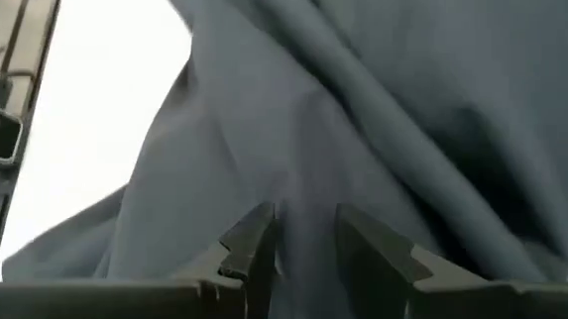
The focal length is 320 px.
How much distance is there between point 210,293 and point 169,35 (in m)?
0.28

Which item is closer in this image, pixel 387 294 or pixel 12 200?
pixel 387 294

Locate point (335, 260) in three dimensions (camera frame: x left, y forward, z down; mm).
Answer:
(-18, 111, 35)

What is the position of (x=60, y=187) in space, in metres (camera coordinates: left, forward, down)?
(0.168, 0.234, 0.021)

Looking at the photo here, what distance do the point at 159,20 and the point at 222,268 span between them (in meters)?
0.29

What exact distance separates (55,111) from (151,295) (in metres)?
0.31

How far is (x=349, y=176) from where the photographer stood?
119mm

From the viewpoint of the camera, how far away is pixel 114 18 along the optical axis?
30.9cm

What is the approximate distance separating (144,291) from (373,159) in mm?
100

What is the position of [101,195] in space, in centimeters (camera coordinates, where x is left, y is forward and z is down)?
(12.8, 22.0, 2.5)

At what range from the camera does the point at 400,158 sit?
11.4 centimetres

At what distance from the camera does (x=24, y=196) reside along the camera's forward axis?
240mm

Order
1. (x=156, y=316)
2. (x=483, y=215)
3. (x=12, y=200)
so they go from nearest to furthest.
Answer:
(x=156, y=316)
(x=483, y=215)
(x=12, y=200)

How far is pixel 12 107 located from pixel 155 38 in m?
0.13

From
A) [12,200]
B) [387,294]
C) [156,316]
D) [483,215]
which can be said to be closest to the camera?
[156,316]

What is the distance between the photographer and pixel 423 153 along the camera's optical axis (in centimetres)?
11.1

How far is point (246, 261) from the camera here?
0.212 ft

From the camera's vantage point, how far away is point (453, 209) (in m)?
0.11

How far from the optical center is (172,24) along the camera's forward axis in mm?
279

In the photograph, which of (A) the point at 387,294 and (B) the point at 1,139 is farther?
(B) the point at 1,139

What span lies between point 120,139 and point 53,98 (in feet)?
0.34

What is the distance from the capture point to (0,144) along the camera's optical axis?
0.789 ft
